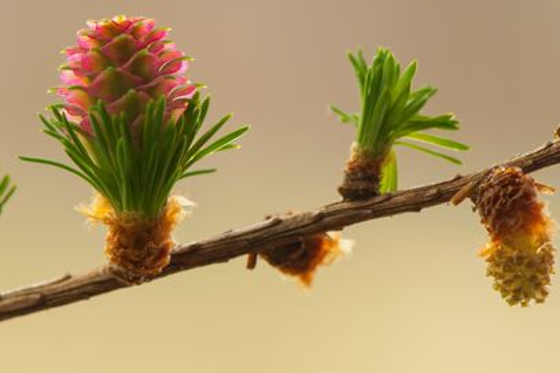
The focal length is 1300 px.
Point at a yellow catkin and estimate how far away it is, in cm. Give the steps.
Pixel: (516, 236)
Edges: (503, 167), (527, 305)
Size in the image = √((527 − 503)² + (305 − 167)²) = 140 px
Physical size ≈ 1.2 cm
Distance = focal length × physical size / size in the image = 1300 × 1.2 / 140 = 11.1 cm
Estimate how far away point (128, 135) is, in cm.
11.9
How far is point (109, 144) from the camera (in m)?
0.12
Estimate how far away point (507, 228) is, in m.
0.12
